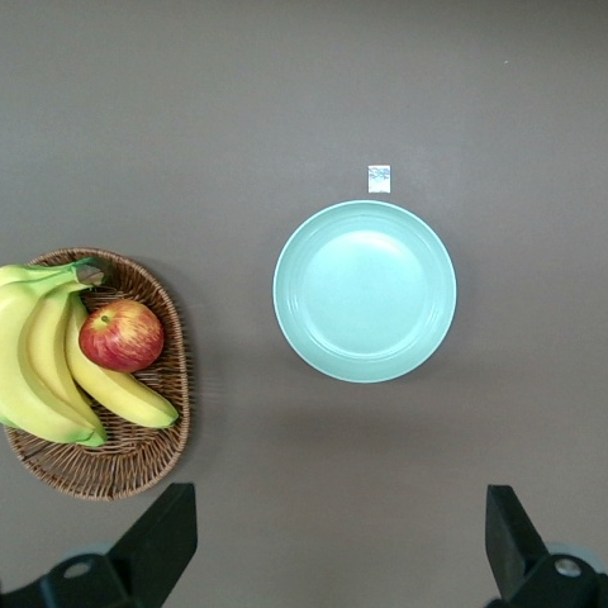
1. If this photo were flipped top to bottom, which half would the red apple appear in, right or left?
left
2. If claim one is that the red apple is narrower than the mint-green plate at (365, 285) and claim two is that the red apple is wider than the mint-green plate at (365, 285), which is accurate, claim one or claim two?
claim one
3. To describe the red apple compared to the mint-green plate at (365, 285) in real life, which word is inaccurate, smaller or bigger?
bigger
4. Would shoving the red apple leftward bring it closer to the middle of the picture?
no
